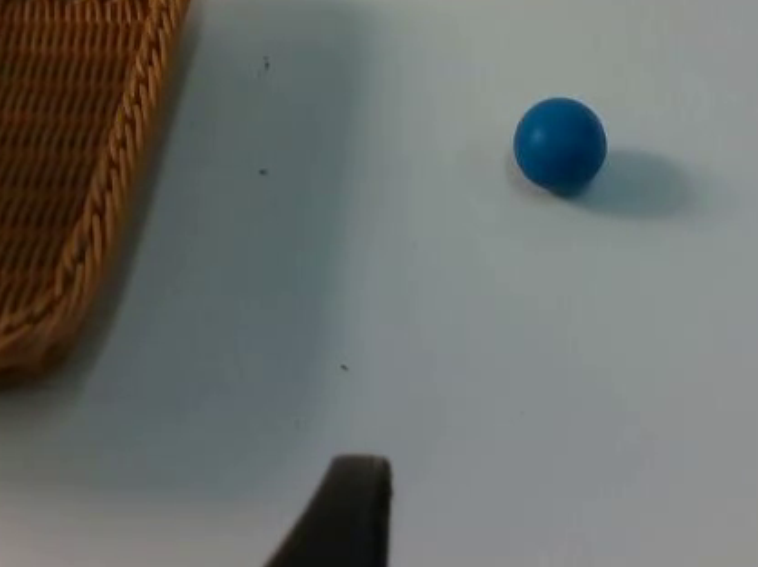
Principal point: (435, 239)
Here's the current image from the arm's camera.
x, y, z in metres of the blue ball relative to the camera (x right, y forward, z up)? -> (0.055, 0.482, 0.043)
